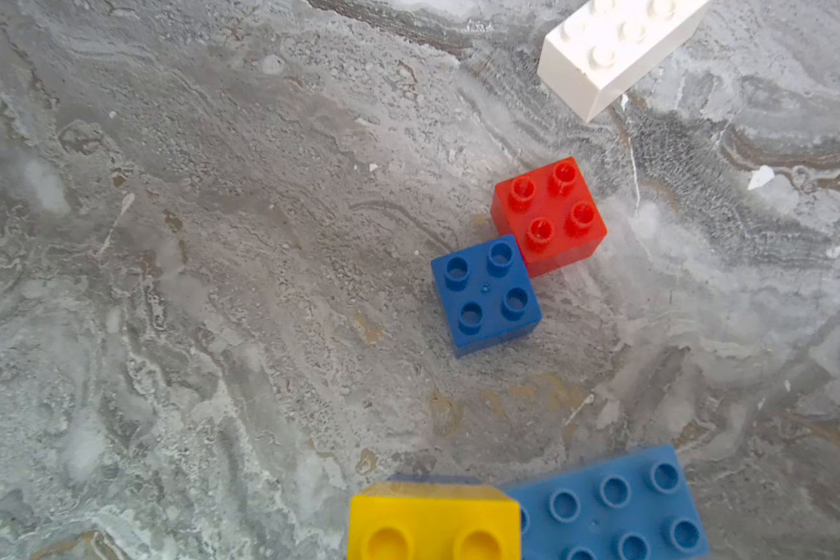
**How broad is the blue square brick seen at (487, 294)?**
It measures about 1.3 inches.

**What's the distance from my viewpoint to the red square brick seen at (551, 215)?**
I'd estimate 6.3 inches.

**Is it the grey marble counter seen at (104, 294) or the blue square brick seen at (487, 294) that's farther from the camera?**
The grey marble counter lies farther out.

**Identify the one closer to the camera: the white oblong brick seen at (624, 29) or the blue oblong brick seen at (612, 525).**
The blue oblong brick, by the look of it.

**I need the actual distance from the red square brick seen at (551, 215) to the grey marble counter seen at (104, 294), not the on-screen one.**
Straight line: 7.2 inches.

